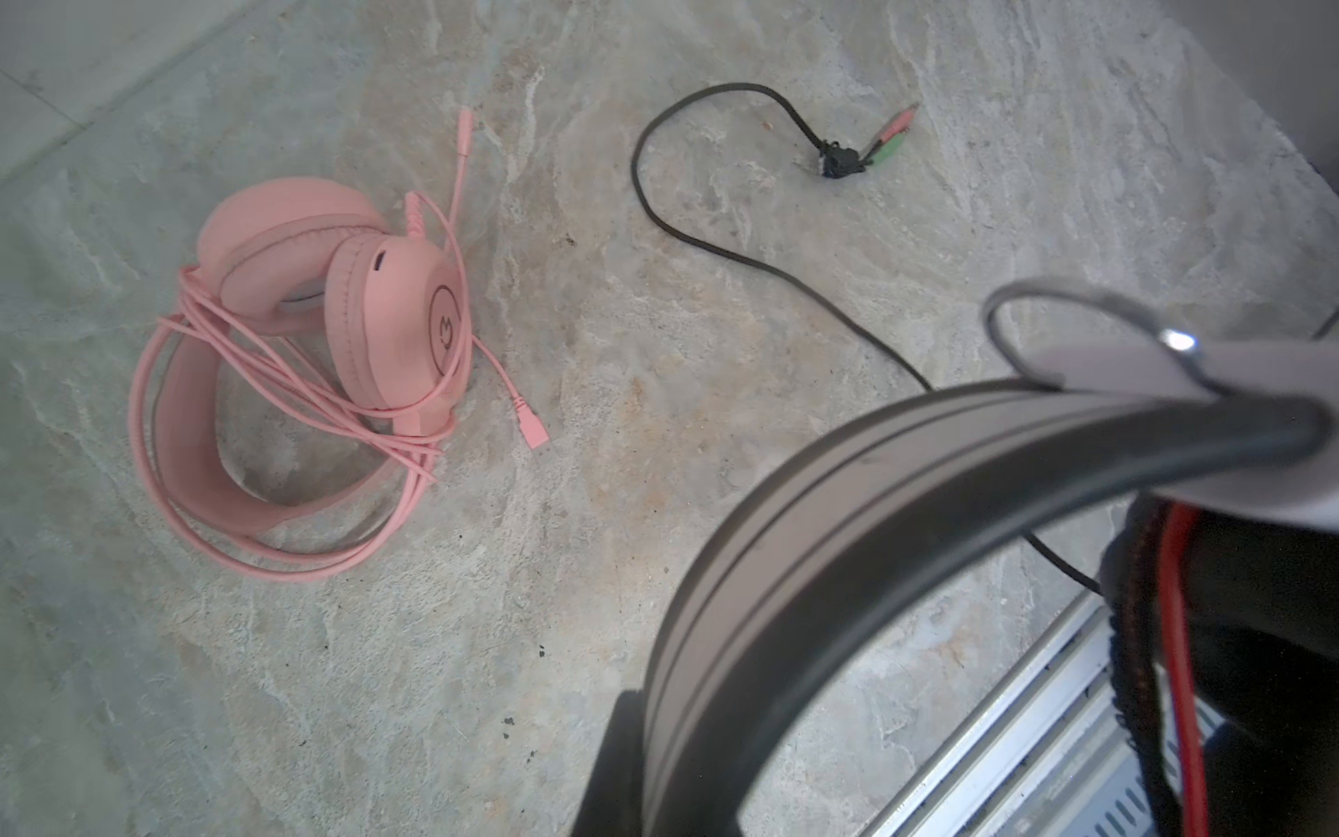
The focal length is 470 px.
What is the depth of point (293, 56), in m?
0.35
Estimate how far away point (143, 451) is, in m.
0.28
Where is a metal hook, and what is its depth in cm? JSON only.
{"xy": [1076, 291], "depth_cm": 36.7}
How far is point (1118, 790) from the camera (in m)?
0.33
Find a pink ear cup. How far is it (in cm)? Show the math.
Location: (272, 234)
Edges: (235, 312), (328, 181)
Apparent span = √((328 - 235)² + (312 - 181)²) = 161 px
Actual span ≈ 8.3 cm
Distance from the camera = focal length × actual span / apparent span = 470 × 8.3 / 161 = 24.2 cm
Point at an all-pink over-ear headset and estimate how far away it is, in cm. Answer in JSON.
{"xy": [304, 266], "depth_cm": 24.8}
